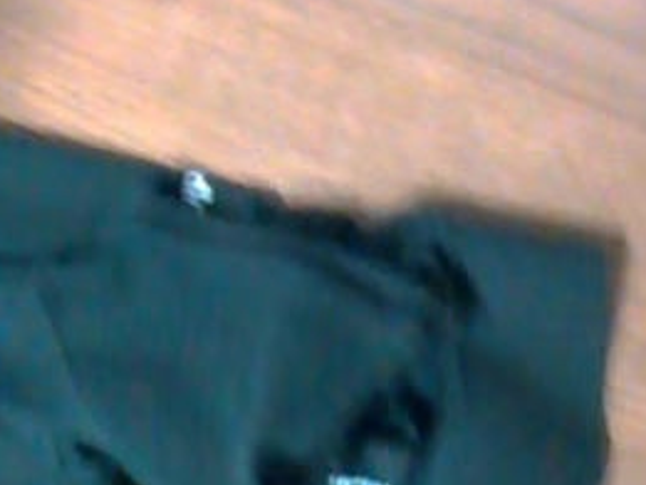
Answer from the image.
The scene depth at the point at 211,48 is 37.7 centimetres.
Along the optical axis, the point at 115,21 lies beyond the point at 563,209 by 5.3 centimetres.
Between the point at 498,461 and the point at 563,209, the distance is 10.7 centimetres.
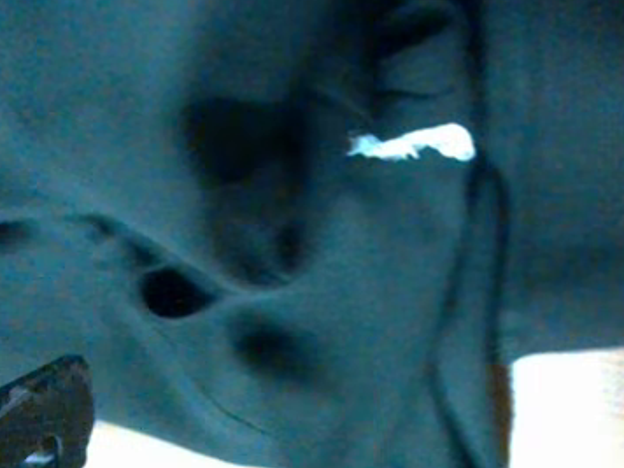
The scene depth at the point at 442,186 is 15.2 centimetres.
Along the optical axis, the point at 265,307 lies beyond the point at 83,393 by 8.9 centimetres.
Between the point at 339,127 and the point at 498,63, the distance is 4.6 centimetres.
